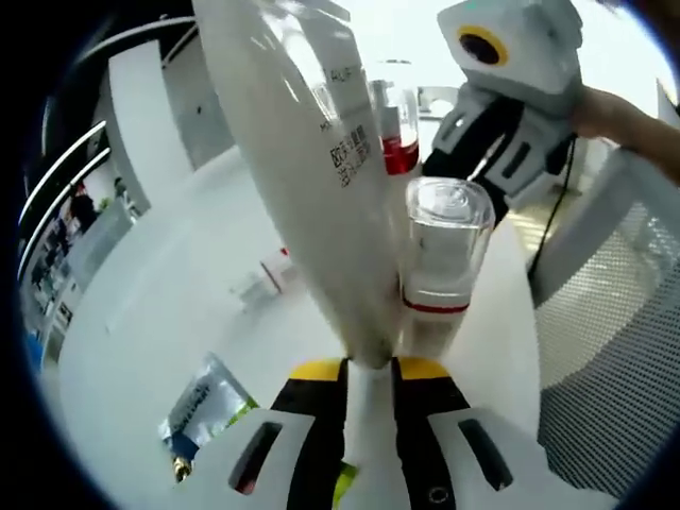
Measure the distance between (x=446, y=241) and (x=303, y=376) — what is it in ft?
0.260

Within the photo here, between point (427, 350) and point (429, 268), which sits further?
point (427, 350)

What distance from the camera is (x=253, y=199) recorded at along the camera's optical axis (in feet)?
1.227

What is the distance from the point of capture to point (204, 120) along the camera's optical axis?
1.809 metres

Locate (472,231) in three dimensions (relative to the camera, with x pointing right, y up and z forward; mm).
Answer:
(32, 9, 60)

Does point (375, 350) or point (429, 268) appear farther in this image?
point (375, 350)

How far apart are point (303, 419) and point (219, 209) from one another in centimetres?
44.4

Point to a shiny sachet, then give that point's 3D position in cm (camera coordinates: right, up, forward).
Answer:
(202, 409), at (-13.4, -12.4, 12.1)

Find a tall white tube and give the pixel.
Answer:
(308, 159)

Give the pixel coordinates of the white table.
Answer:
(159,320)

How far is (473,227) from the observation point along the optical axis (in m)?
0.059

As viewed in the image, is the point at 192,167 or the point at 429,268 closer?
the point at 429,268

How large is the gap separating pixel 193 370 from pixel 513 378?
270mm

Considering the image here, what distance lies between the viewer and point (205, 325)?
0.610ft

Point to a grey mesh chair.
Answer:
[606, 320]

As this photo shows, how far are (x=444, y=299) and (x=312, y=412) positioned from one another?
0.063 m

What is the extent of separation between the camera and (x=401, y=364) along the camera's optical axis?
0.098 m

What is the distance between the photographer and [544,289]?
0.167 m

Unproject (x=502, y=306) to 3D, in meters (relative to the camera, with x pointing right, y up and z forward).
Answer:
(0.117, -0.038, 0.161)

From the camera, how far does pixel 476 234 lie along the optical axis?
0.061 metres

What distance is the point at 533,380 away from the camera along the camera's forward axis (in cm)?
11.1
